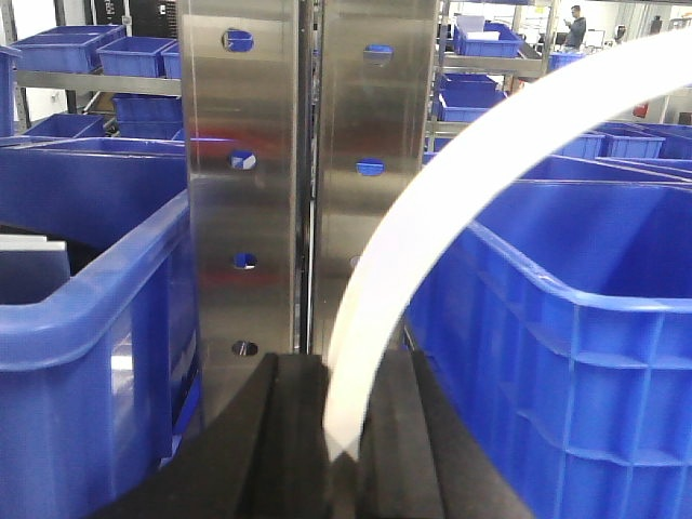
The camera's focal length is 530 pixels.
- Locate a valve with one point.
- not visible
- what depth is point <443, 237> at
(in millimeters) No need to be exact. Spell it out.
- eighty-eight millimetres
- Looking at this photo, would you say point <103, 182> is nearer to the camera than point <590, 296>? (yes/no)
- no
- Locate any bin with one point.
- <562, 324>
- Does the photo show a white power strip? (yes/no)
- no
